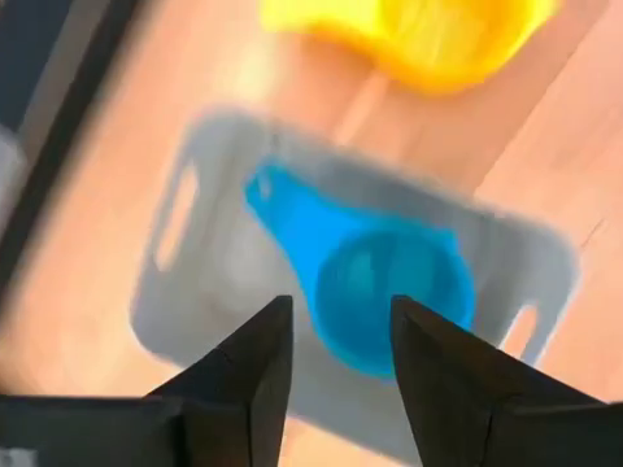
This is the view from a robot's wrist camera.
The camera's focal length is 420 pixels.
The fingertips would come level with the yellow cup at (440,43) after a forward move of 14 centimeters.
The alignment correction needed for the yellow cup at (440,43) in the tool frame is 6 centimeters right and 8 centimeters up.
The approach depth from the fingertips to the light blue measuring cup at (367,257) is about 12 centimeters.
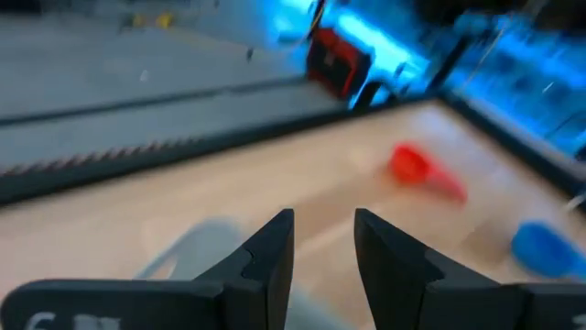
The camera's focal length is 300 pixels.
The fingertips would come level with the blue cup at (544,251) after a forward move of 22 centimeters.
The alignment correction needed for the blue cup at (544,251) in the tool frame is 30 centimeters right and 17 centimeters down.
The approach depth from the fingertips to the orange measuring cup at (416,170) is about 30 centimeters.
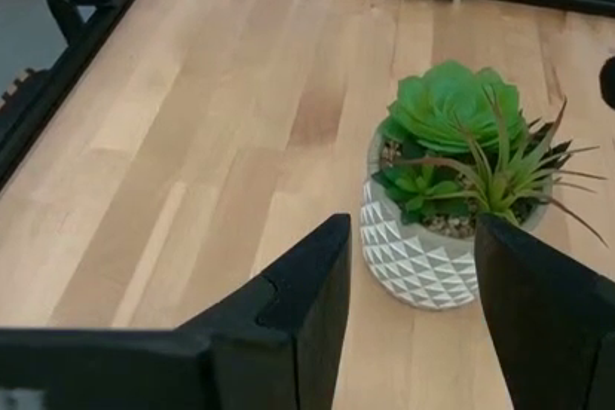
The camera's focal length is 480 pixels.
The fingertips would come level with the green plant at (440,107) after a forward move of 22 centimeters.
